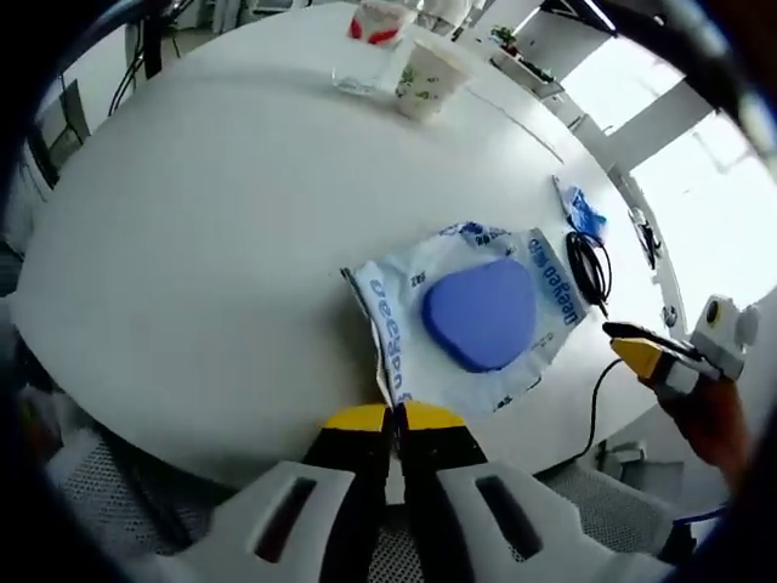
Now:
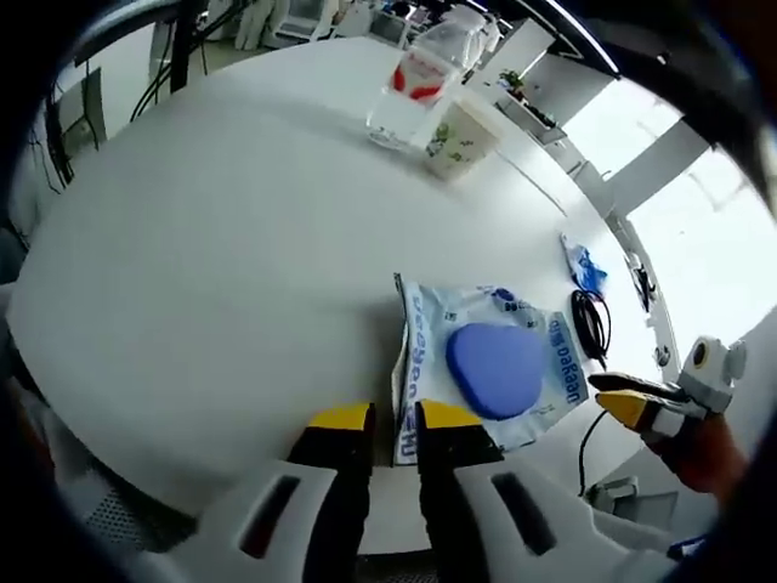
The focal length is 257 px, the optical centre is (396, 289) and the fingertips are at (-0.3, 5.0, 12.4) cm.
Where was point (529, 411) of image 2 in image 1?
[529, 348]
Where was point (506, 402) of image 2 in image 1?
[498, 350]
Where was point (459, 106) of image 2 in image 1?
[423, 47]
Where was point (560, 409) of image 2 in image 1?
[559, 334]
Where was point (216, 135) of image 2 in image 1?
[191, 111]
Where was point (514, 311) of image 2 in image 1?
[487, 243]
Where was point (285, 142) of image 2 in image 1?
[257, 107]
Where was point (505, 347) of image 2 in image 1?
[488, 290]
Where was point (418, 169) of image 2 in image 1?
[389, 112]
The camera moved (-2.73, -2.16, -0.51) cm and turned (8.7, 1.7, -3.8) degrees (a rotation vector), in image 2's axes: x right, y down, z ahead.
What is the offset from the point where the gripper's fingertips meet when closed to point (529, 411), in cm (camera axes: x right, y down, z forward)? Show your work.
In image 1: (529, 348)
Lens distortion: too large to triangulate
Depth by eye ≈ 17.0 cm
Right of the camera ≈ 10.8 cm
Down from the camera ≈ 9.8 cm
From the fingertips = (right, down, depth) - fingertips = (10.8, 9.8, 17.0) - (-0.3, 5.0, 12.4) = (11.1, 4.8, 4.6) cm
Between the fingers? no
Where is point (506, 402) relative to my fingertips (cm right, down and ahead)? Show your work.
In image 1: (498, 350)
Lens distortion: too large to triangulate
Depth by eye ≈ 15.8 cm
Right of the camera ≈ 7.9 cm
Down from the camera ≈ 8.1 cm
From the fingertips = (right, down, depth) - fingertips = (7.9, 8.1, 15.8) - (-0.3, 5.0, 12.4) = (8.2, 3.1, 3.4) cm
Between the fingers? no
